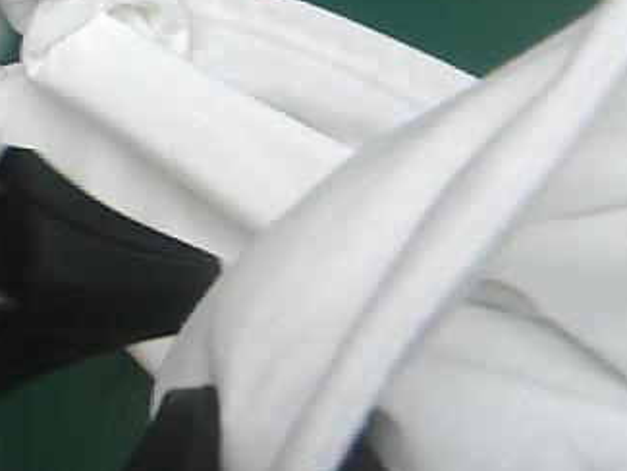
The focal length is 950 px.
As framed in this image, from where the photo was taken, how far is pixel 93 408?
393mm

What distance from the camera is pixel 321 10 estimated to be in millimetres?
383

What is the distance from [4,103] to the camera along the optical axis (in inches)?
16.16

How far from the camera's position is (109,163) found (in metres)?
0.382

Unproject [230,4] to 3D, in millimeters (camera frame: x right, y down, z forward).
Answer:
(-35, -97, 396)

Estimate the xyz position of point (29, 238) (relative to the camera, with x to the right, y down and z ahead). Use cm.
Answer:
(-6.4, 0.1, 21.3)

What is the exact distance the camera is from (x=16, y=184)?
0.719 feet

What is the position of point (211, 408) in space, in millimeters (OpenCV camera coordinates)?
(-12, 20, 111)

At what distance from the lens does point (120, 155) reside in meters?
0.379

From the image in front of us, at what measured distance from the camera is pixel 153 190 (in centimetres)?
36.8

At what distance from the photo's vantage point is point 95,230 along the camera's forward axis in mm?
224

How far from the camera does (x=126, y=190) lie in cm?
37.6
